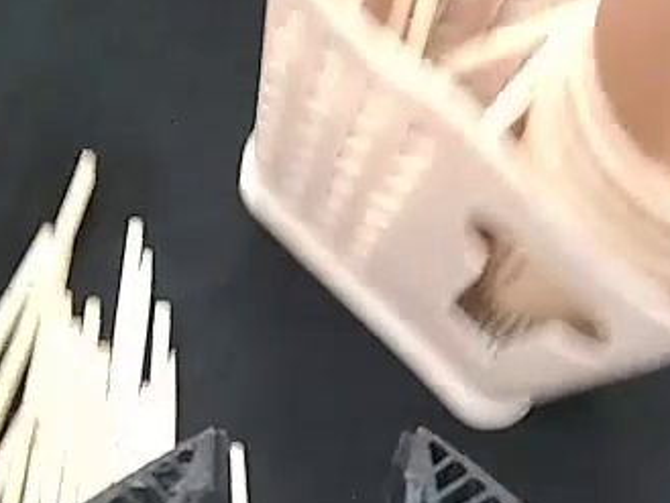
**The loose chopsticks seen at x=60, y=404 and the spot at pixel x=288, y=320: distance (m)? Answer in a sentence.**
The Euclidean distance from the loose chopsticks seen at x=60, y=404 to the spot at pixel x=288, y=320 measures 0.087 meters.

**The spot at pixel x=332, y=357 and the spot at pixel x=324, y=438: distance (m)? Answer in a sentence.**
The Euclidean distance from the spot at pixel x=332, y=357 to the spot at pixel x=324, y=438 measures 0.030 meters.

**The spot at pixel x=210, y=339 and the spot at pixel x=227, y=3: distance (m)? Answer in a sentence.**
The Euclidean distance from the spot at pixel x=210, y=339 to the spot at pixel x=227, y=3 measures 0.131 meters.

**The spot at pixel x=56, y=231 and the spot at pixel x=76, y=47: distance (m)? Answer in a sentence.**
The Euclidean distance from the spot at pixel x=56, y=231 to the spot at pixel x=76, y=47 measures 0.071 meters.

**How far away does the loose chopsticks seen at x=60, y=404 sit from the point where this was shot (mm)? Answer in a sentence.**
The range from the camera to the loose chopsticks seen at x=60, y=404 is 320 millimeters.

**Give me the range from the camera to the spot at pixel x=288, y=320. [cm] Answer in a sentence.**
The spot at pixel x=288, y=320 is at a depth of 33.7 centimeters.

